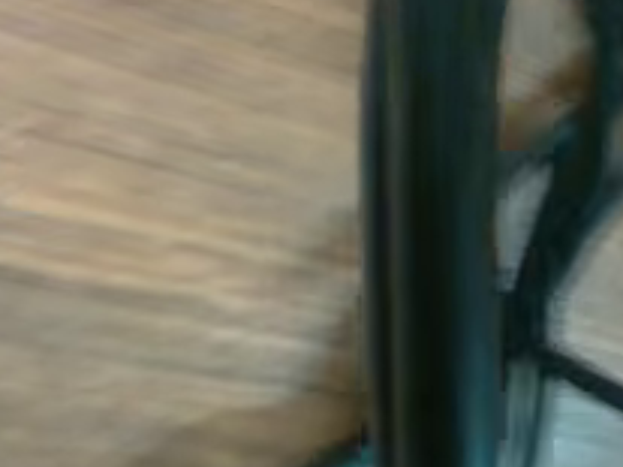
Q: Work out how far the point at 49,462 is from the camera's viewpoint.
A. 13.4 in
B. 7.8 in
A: B
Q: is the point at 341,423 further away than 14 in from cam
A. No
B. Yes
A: A
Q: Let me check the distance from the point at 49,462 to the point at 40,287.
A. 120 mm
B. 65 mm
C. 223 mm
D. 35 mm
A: D
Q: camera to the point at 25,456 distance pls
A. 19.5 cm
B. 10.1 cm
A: A
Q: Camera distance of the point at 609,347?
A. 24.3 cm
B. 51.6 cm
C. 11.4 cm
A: A
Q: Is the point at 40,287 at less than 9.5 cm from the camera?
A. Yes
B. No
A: B
